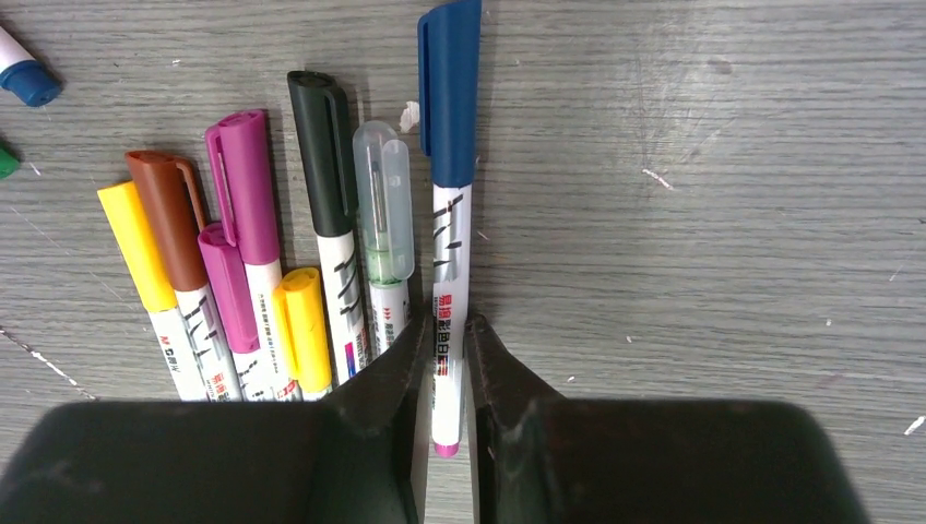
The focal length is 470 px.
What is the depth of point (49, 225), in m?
0.149
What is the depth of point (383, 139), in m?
0.115
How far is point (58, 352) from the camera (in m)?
0.175
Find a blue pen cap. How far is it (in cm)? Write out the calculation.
Pixel: (448, 26)
Opposite edges: (419, 93), (476, 93)
Apparent span = 476 - 419 = 57 px
Actual span ~ 1.3 cm
Depth = focal length * actual span / apparent span = 470 * 1.3 / 57 = 10.7 cm
